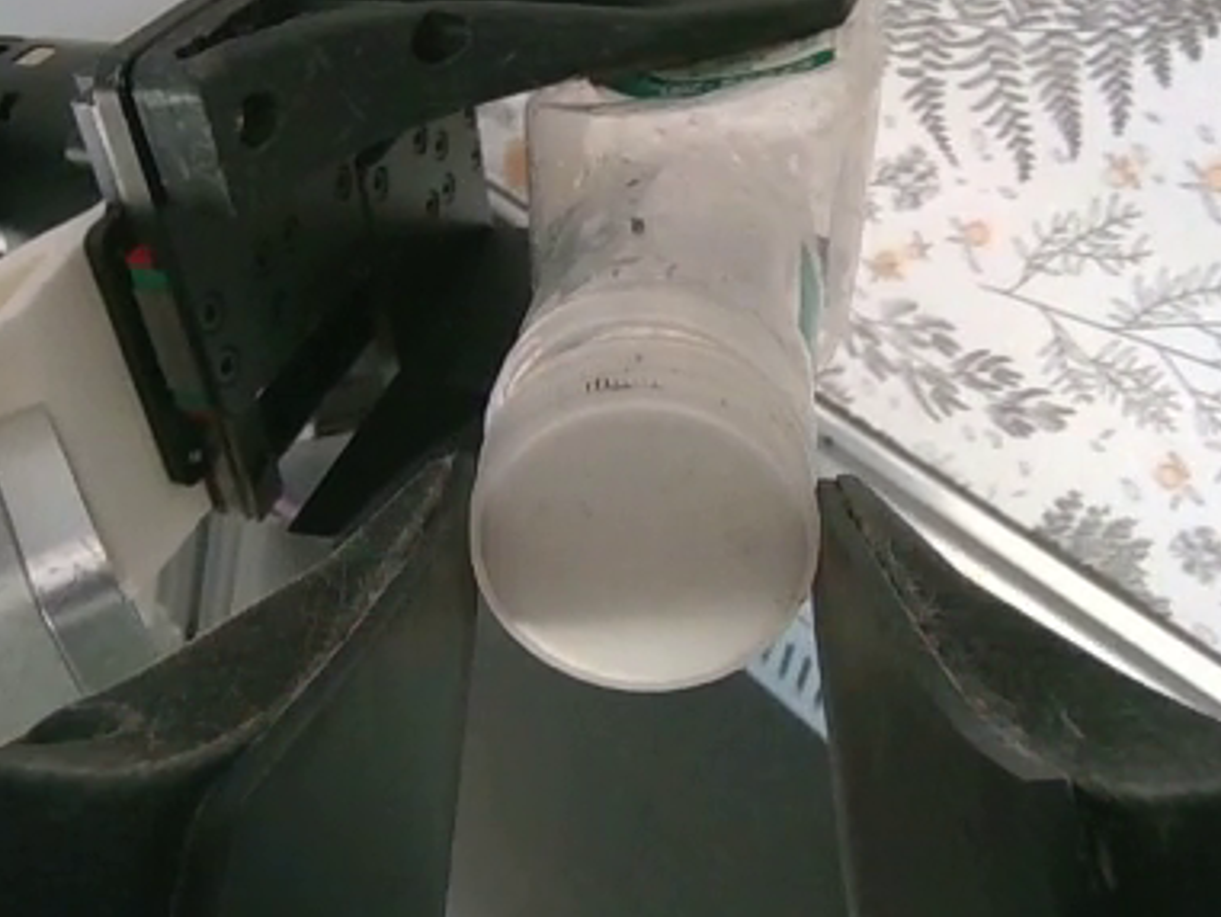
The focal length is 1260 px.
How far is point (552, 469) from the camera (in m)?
0.13
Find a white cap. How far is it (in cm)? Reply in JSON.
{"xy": [645, 517], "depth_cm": 13.3}
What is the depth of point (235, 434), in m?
0.20
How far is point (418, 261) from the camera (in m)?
0.25
